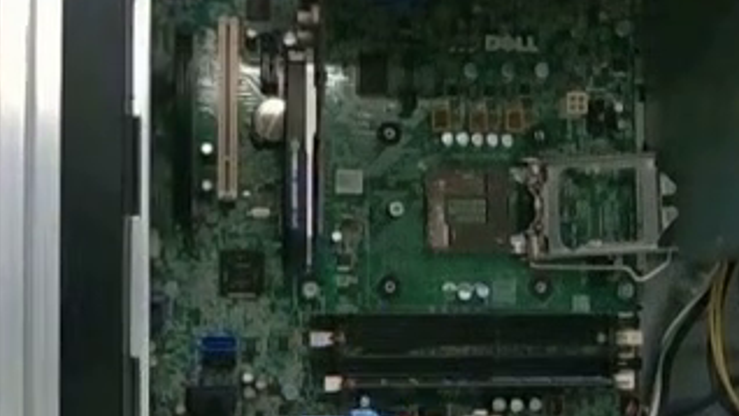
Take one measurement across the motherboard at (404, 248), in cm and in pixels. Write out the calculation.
True size ≈ 20.1 cm
Endpoints: (399, 410), (413, 1)
Size in the image = √((413 - 399)² + (410 - 1)²) = 409 px
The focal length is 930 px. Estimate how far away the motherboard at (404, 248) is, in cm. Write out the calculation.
Depth = focal length · true size / size in the image = 930 · 20.1 / 409 = 45.7 cm
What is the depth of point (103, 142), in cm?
28.5
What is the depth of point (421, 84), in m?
0.453
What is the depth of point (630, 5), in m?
0.462
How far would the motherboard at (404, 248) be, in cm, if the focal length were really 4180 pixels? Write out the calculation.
Depth = focal length · true size / size in the image = 4180 · 20.1 / 409 = 205.4 cm
